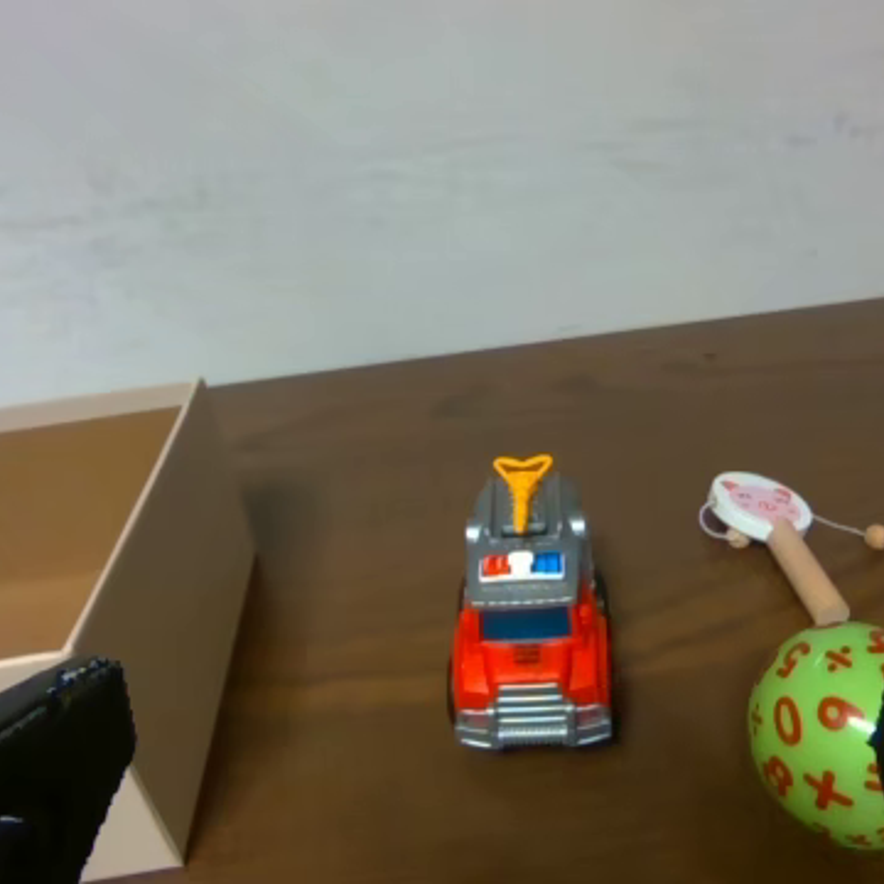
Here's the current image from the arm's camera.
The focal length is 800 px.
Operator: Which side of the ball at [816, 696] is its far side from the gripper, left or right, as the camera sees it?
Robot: right
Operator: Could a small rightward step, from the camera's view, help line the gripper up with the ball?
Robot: yes
